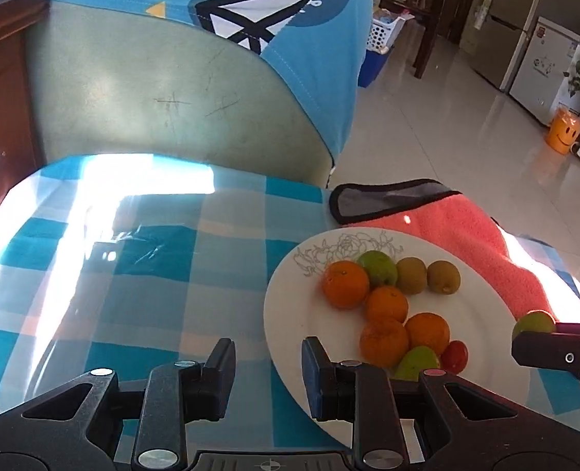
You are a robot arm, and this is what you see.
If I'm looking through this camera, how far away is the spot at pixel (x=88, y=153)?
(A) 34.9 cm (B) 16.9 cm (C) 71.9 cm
(A) 34.9 cm
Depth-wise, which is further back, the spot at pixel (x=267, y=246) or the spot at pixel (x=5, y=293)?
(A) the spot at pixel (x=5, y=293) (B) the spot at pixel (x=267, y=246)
(B) the spot at pixel (x=267, y=246)
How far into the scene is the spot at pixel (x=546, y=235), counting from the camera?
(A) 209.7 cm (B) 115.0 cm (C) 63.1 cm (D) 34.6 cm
(B) 115.0 cm
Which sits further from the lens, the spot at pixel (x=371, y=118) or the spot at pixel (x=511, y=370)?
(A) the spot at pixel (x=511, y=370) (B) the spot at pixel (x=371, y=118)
(B) the spot at pixel (x=371, y=118)
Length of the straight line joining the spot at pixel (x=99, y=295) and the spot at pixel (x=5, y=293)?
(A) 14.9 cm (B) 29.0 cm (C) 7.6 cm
(C) 7.6 cm
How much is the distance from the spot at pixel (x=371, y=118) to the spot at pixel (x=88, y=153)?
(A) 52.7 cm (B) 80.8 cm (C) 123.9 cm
(C) 123.9 cm
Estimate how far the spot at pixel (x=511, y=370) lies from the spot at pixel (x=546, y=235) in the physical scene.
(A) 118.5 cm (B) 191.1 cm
(A) 118.5 cm
